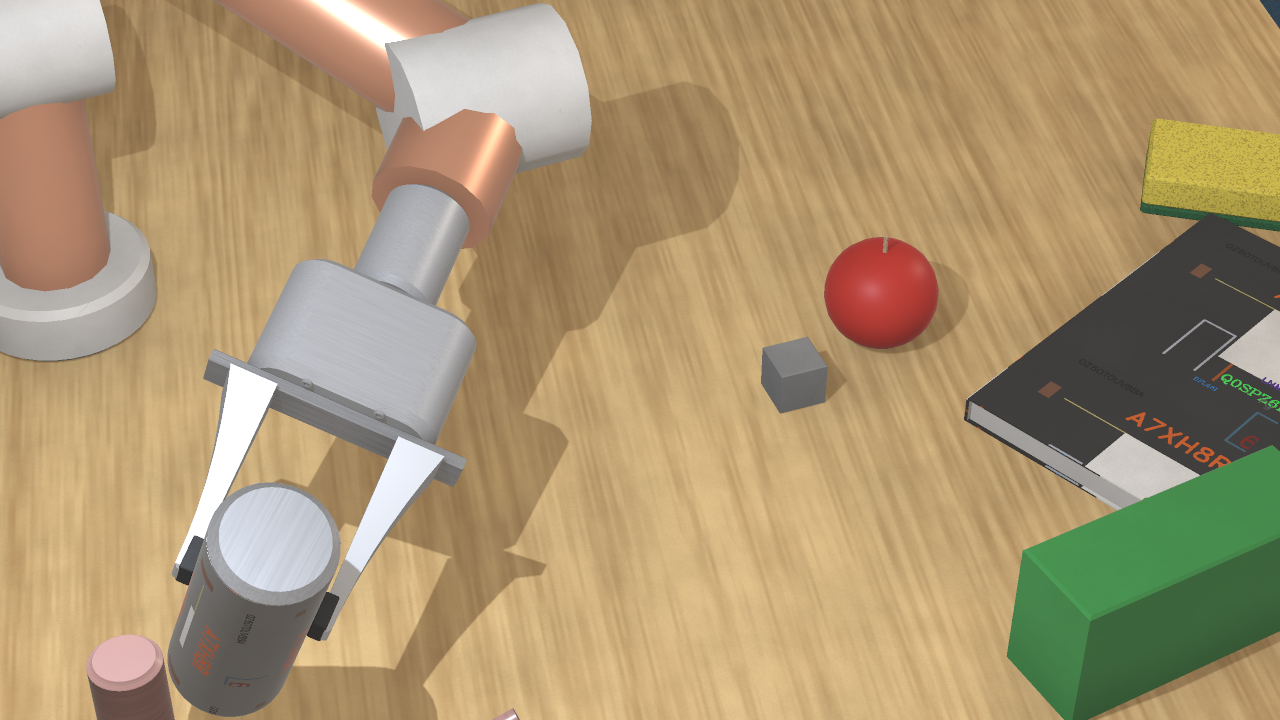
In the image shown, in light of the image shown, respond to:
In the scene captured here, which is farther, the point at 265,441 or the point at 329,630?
the point at 265,441

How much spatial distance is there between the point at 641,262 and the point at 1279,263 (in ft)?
1.171

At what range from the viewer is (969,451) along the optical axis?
4.067 feet

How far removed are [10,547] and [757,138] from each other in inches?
20.46

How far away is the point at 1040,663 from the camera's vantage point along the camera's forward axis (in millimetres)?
1102

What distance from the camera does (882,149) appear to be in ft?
4.737

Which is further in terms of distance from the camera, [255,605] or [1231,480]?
[1231,480]

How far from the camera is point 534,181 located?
4.651ft

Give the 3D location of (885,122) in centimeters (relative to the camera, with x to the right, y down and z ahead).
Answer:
(15.0, -14.5, 146.5)

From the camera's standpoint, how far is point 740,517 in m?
1.202

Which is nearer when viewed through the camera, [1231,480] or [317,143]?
[1231,480]

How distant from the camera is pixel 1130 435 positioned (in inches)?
48.27

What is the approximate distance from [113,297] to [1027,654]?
52.1 cm

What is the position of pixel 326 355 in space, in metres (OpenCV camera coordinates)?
(-0.136, -0.002, 1.041)

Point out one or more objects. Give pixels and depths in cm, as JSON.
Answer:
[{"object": "can", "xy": [252, 598], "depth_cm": 93.0}, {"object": "book", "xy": [1152, 372], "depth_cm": 126.4}]

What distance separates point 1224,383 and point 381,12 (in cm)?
48.1

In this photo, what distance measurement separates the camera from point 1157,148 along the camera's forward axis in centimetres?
139.9

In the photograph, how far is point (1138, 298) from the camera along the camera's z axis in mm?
1311
